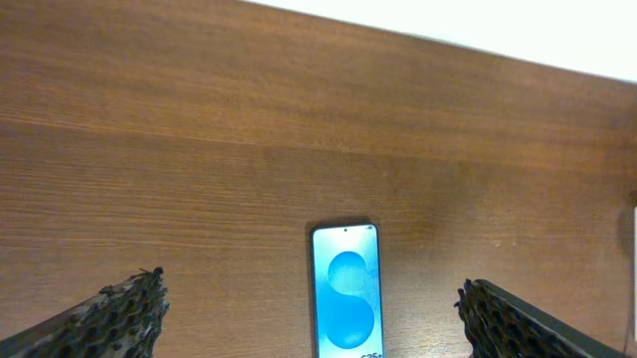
### what is distance of the phone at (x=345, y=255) to the camera
34.2 cm

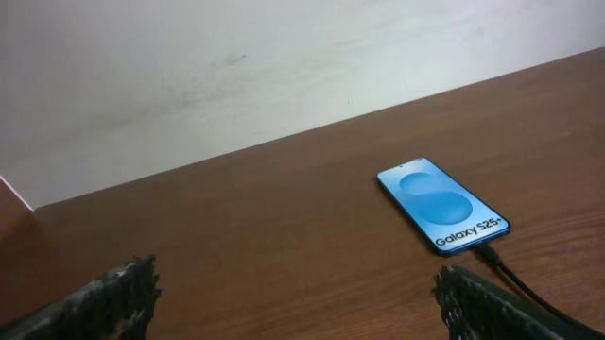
### what is distance of the phone to the camera
31.1 cm

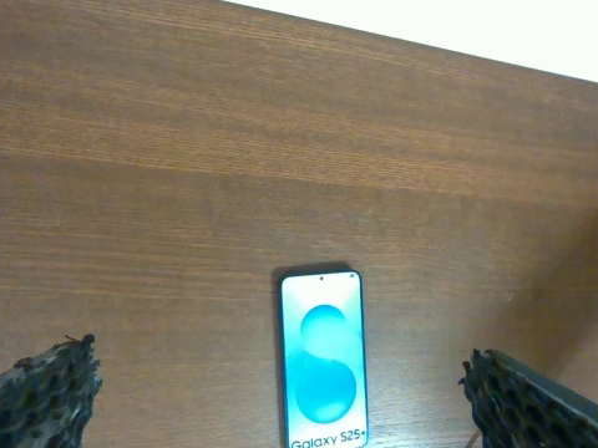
### what is distance of the phone at (x=320, y=296) to the camera
34.9 cm

